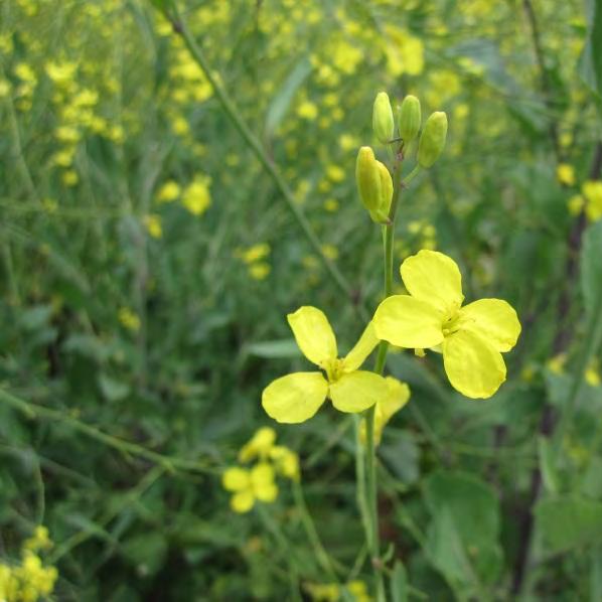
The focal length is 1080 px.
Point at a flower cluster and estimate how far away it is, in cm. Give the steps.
Location: (260, 471)
Edges: (232, 508), (279, 445)
Apparent span = √((279 - 232)² + (508 - 445)²) = 79 px
True span ≈ 2.0 cm
Depth = focal length × true span / apparent span = 1080 × 2.0 / 79 = 27.3 cm
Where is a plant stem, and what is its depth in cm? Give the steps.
Location: (265, 162)
Edges: (168, 14), (364, 316)
Apparent span = √((364 - 168)² + (316 - 14)²) = 360 px
True span ≈ 7.2 cm
Depth = focal length × true span / apparent span = 1080 × 7.2 / 360 = 21.6 cm
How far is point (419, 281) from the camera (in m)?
0.161
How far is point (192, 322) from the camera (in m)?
0.332
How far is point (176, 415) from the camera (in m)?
0.321
